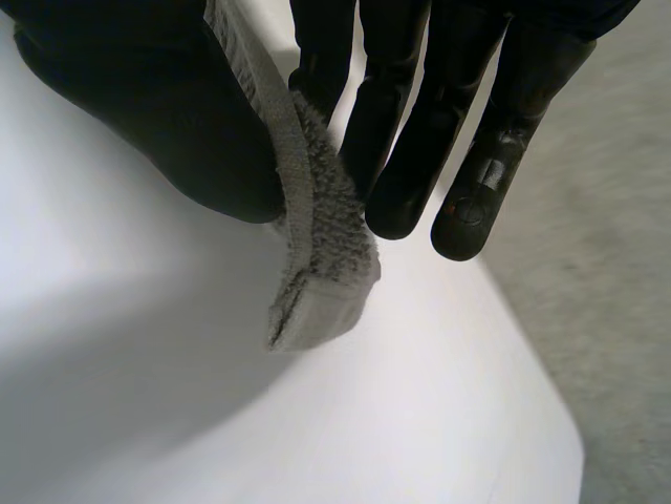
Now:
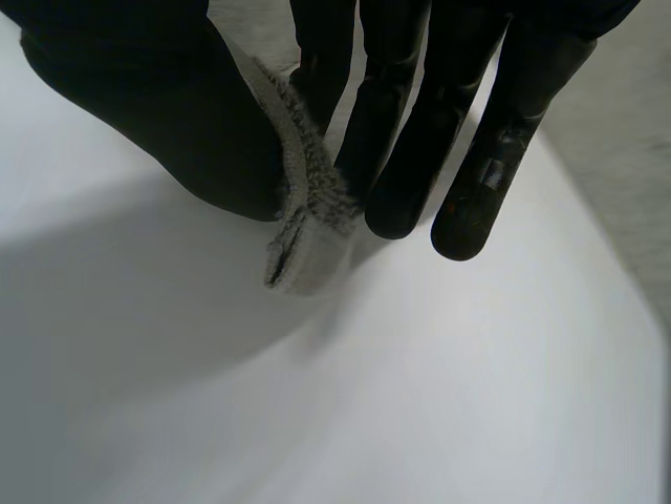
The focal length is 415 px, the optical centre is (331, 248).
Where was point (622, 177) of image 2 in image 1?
[538, 291]
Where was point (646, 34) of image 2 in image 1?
[549, 173]
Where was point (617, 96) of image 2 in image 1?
[530, 220]
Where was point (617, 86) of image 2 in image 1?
[529, 212]
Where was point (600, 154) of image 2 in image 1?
[519, 269]
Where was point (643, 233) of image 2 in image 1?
[558, 342]
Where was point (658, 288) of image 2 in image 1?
[574, 393]
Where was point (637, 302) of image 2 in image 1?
[553, 410]
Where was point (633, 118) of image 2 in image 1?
[544, 240]
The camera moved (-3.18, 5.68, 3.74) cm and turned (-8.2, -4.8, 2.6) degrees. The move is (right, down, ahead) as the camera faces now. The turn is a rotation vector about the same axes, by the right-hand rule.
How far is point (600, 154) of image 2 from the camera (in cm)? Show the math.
Match in image 1: (519, 269)
Lens distortion: small
Corrected for the turn = (519, 269) rotated by (8.2, 4.8, -2.6) degrees = (563, 199)
Parallax in y = 199 - 154 = 45 px
Pixels from centre = 199 - 248 = -49 px
Depth = (focal length × move down - pixels from centre × move ahead) / parallax = (415 × 5.68 - (-49) × 3.74) / 45 = (2357.2 - (-183.26)) / 45 = 2540.46 / 45 = 56.5 cm
